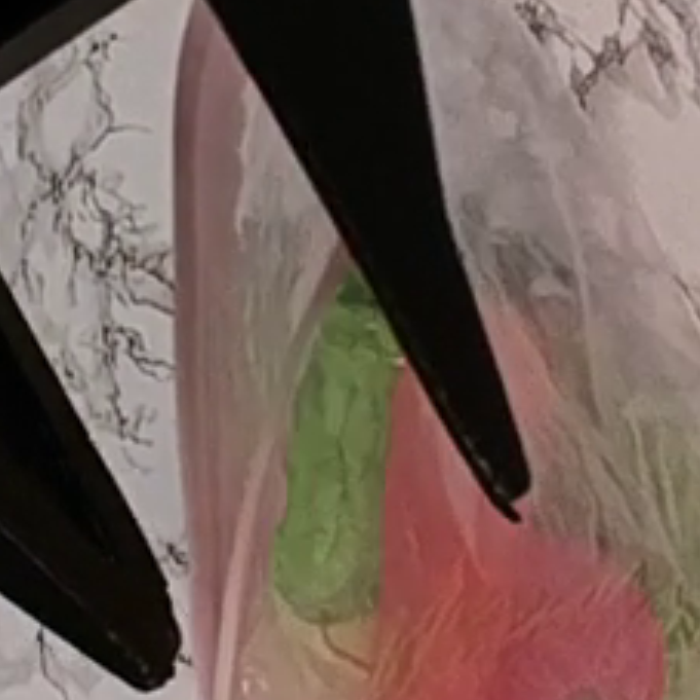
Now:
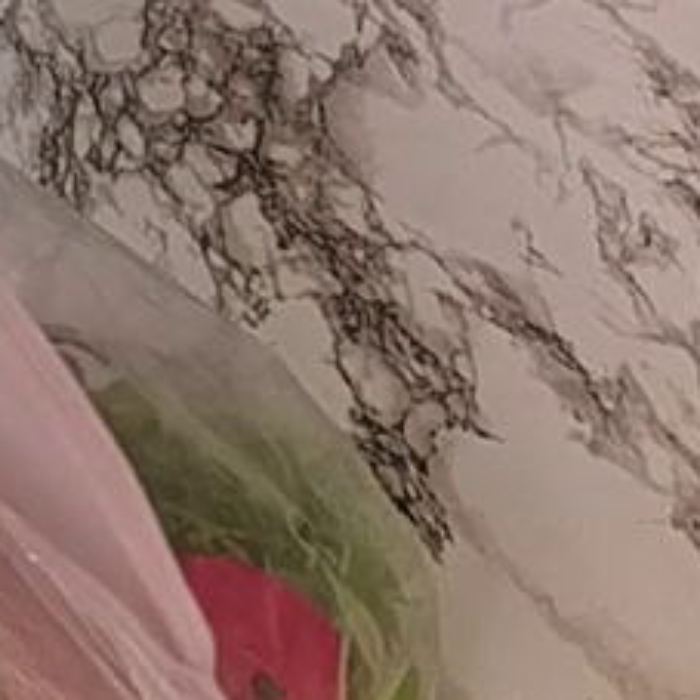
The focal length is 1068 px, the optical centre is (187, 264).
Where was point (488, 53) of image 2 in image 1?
out of view
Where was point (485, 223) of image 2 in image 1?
out of view
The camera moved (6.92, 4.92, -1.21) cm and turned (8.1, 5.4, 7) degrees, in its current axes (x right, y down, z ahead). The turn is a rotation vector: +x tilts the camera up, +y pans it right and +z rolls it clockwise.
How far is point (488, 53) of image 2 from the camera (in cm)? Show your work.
In image 1: out of view, so can't triangulate
Estimated depth ≈ 53.7 cm
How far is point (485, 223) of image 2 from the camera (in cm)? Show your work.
In image 1: out of view, so can't triangulate
Estimated depth ≈ 47.2 cm
